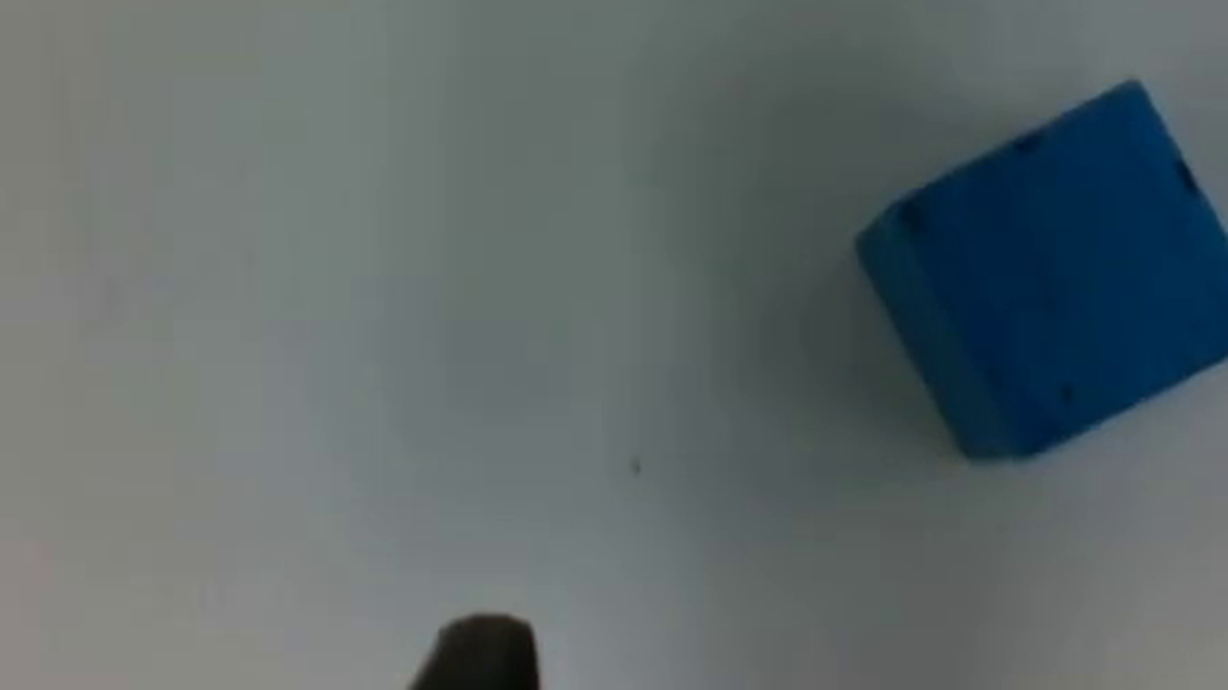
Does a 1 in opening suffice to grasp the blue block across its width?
No.
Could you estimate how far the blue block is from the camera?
11.5 in.
